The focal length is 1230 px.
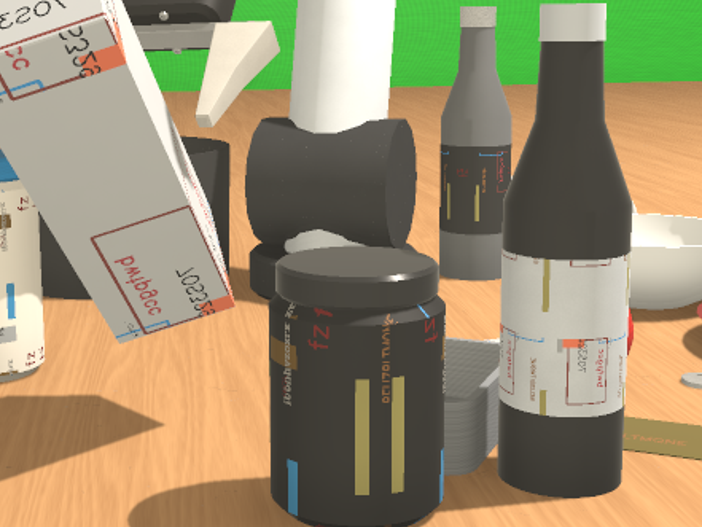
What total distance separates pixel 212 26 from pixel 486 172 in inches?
17.56

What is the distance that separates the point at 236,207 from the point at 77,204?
87.1 cm

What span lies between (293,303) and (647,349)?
0.39 metres

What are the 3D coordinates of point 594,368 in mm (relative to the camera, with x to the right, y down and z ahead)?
(113, 49, 589)

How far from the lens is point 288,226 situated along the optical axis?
990mm

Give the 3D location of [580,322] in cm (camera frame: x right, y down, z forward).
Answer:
(10.5, 2.7, 58.2)

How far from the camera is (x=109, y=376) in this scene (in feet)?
2.57

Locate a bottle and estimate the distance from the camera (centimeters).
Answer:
(475,156), 104.7 centimeters

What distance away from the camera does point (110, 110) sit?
0.55 m

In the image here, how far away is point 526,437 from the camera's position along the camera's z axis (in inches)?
23.69

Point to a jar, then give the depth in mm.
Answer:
(357,387), 535 mm

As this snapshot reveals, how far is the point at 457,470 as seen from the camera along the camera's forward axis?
625 millimetres

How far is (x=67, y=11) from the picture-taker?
51.3 cm

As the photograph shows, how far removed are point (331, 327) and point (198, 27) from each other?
0.21 m

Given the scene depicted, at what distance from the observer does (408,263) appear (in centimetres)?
56.0

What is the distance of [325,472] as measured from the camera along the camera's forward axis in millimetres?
546
